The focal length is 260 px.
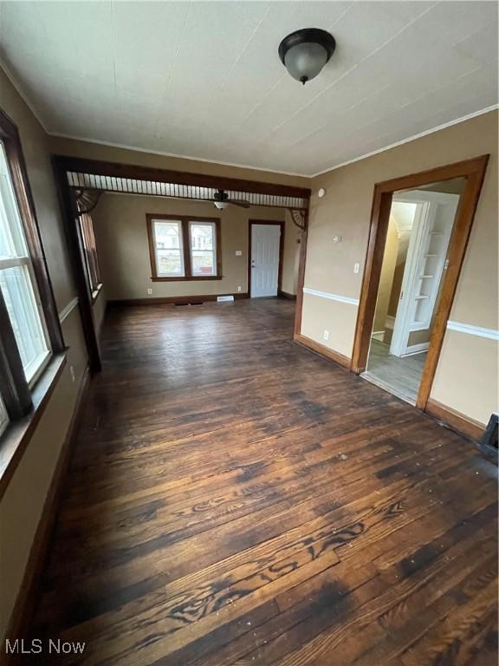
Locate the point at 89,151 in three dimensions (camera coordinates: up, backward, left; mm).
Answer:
(1794, -2615, 1580)

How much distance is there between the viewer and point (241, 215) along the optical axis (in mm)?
6832

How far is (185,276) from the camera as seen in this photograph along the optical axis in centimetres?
671

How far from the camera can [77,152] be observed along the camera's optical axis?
2.58 m

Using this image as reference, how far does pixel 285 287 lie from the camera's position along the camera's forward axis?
770cm

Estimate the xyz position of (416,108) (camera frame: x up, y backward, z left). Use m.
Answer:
(1.58, -1.87, -1.18)

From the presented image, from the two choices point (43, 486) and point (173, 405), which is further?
point (173, 405)

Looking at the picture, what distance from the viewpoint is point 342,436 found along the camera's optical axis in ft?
7.09

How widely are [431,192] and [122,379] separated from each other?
429 centimetres

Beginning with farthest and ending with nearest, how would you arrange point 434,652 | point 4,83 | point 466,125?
point 466,125 → point 4,83 → point 434,652

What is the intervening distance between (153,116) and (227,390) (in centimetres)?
247

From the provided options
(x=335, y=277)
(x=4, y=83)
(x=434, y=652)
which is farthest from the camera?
(x=335, y=277)

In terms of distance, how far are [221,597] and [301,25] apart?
254 centimetres

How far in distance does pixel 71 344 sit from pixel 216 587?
87.8 inches

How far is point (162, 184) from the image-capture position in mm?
2949

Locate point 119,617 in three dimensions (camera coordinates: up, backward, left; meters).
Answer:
(-1.16, -1.08, 0.53)

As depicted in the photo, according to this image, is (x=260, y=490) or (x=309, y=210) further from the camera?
(x=309, y=210)

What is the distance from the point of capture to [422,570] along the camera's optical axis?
4.17 ft

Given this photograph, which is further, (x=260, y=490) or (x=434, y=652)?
(x=260, y=490)

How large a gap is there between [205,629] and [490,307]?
2.59 m

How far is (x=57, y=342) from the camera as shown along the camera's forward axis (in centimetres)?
204

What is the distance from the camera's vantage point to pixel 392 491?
168 centimetres

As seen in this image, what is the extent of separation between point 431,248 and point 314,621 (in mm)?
3996
